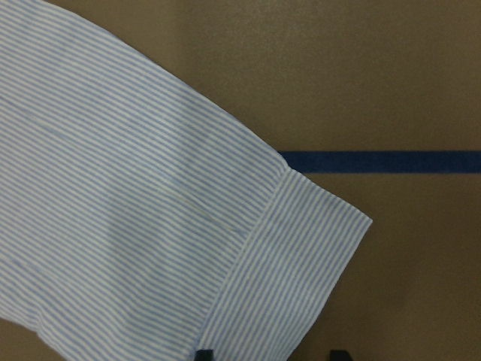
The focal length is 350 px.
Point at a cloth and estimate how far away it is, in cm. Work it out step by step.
Location: (162, 237)
Edge pixels: (40, 337), (201, 95)
Span in the image = sqrt((201 - 40)^2 + (337 - 95)^2) = 291 px
Actual span ≈ 13.2 cm
Depth = focal length * actual span / span in the image = 350 * 13.2 / 291 = 15.9 cm
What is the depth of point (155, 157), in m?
0.158
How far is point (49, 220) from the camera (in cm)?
16.2
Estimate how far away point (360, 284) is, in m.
0.153
